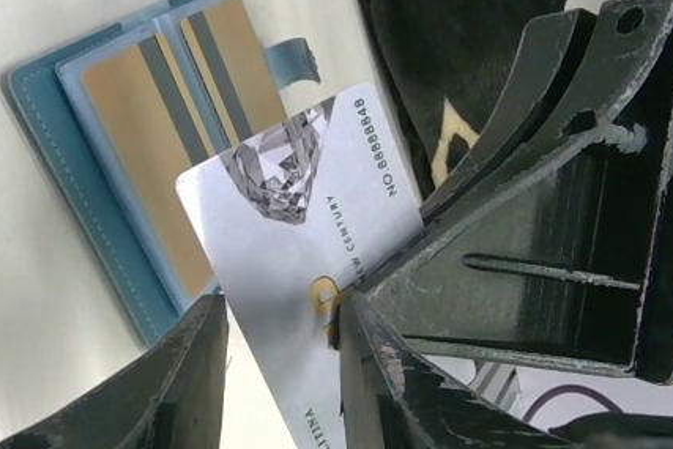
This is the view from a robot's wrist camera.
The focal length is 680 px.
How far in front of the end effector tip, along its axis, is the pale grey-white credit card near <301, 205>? 1.9 cm
